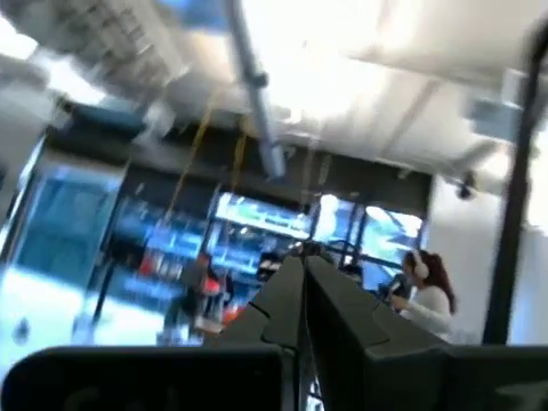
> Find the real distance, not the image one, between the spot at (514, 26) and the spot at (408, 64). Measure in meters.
about 0.672 m
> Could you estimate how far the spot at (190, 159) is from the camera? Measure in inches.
about 183.8 in
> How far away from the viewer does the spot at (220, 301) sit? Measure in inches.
about 170.8 in
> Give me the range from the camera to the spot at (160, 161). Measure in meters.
about 4.670 m
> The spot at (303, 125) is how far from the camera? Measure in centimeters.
about 378.2 cm
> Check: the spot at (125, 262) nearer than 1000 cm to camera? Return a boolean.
true
